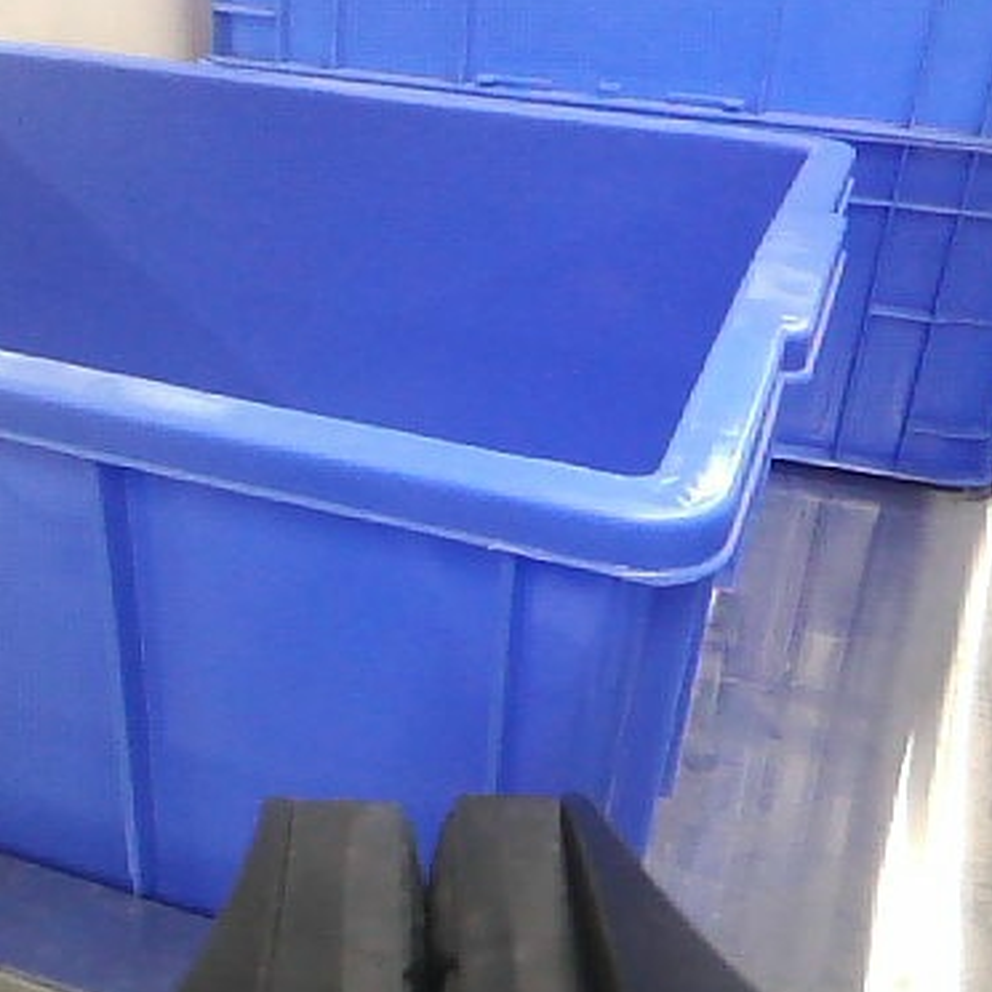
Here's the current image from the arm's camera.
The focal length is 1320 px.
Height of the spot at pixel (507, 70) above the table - 18.6 centimeters.
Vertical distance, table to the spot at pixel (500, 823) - 21.2 centimeters.
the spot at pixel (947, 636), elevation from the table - 0.0 centimeters.
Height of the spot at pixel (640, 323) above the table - 9.1 centimeters.
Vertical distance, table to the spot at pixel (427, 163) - 15.6 centimeters.
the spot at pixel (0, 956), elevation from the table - 3.9 centimeters.
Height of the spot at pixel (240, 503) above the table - 15.7 centimeters.
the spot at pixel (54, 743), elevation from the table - 7.5 centimeters.
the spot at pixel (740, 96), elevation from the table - 17.5 centimeters.
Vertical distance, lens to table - 29.0 centimeters.
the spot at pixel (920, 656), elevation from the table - 0.0 centimeters.
